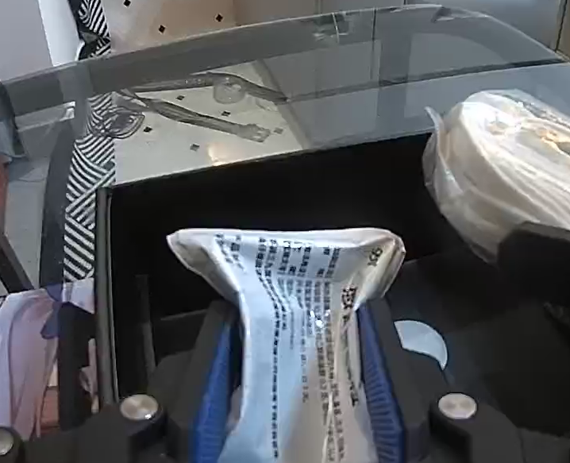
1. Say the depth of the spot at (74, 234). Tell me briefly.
Somewhere near 9.8 inches.
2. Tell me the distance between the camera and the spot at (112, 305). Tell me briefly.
Roughly 4.9 inches from the viewpoint.
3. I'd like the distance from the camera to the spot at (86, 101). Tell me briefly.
14.5 inches or so.
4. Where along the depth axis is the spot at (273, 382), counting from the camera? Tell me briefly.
It's roughly 4.4 inches from the lens.
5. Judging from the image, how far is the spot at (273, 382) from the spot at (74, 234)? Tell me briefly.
That's roughly 7.1 inches.
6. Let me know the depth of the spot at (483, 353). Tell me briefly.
Estimated at 7.0 inches.
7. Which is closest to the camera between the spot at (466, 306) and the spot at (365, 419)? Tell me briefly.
Going with the spot at (365, 419).
